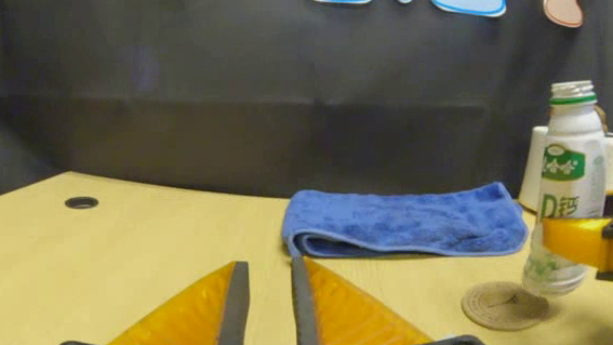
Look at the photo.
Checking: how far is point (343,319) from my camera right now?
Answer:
10.7 centimeters
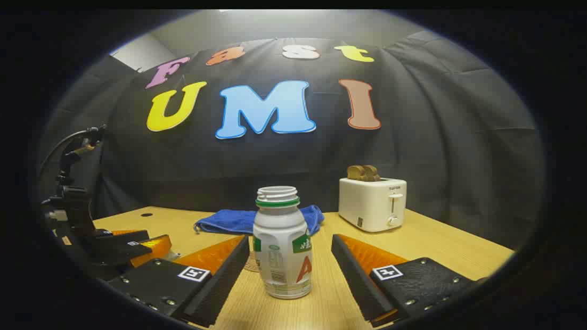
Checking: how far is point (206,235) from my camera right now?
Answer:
34.6 centimeters
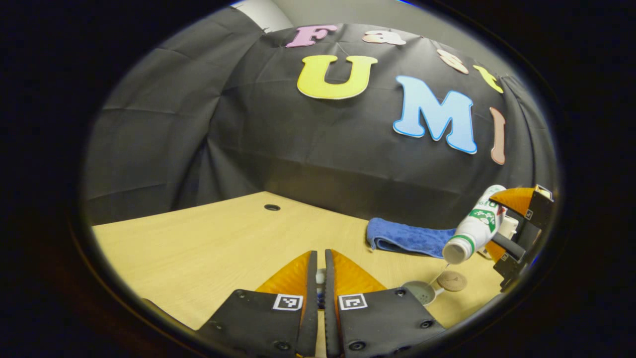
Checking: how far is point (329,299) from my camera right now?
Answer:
6.6 centimeters
